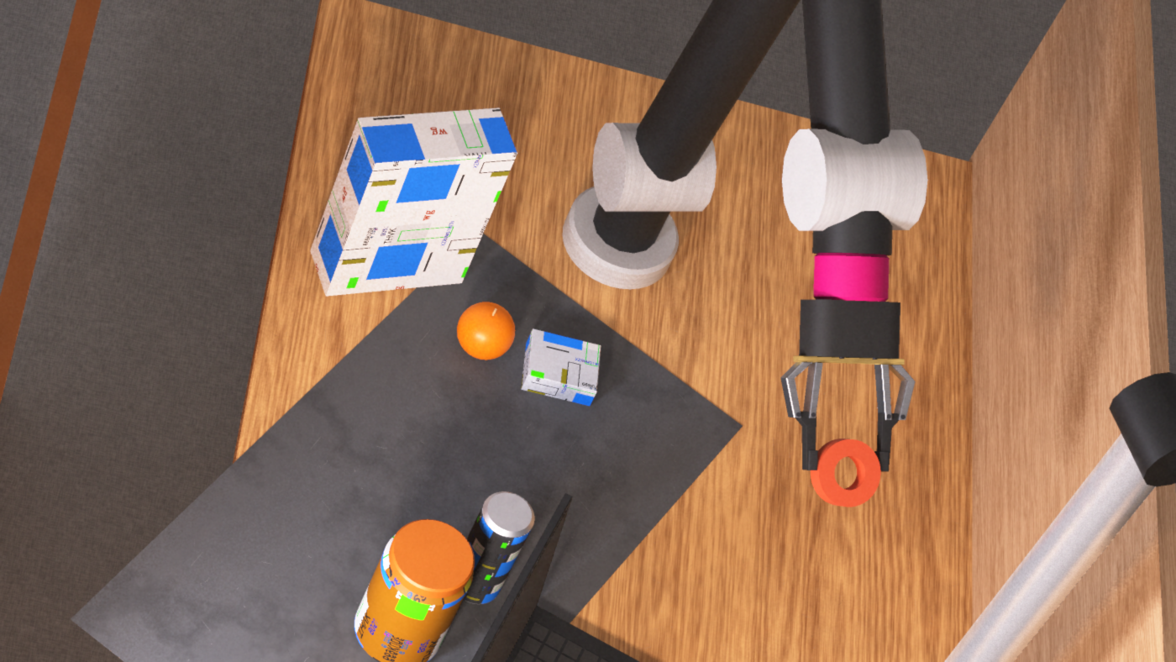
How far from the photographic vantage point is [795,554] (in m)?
3.242

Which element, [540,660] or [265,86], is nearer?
[540,660]

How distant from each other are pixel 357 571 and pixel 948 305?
0.833 meters

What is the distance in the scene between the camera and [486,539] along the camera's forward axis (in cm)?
299.9

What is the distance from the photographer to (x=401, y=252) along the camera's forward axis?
3240 millimetres

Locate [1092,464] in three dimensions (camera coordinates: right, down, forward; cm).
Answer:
(49.6, 13.1, 302.2)

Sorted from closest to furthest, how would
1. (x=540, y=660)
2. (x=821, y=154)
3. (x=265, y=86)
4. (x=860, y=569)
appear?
(x=821, y=154) → (x=540, y=660) → (x=860, y=569) → (x=265, y=86)

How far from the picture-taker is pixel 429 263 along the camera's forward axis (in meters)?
3.275

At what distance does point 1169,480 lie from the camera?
2.528 meters

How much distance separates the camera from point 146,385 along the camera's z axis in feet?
14.028

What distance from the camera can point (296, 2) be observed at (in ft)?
15.711

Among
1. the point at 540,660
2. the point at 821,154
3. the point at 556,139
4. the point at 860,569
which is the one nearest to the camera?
the point at 821,154

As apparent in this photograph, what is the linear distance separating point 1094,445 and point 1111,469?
18.91 inches

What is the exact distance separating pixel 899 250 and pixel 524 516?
2.443 ft

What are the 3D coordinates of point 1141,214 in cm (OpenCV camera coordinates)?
(55.1, -11.6, 306.0)

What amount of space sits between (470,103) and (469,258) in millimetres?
269

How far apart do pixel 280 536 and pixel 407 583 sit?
21.3cm

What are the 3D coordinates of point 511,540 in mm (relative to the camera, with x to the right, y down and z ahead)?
(-74, 204, 2991)

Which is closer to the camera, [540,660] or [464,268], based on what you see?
[540,660]

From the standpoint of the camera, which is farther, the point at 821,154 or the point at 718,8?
the point at 718,8

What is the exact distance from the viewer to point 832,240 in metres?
2.867

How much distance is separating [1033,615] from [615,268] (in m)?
0.817

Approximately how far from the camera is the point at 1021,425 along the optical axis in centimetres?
326.1
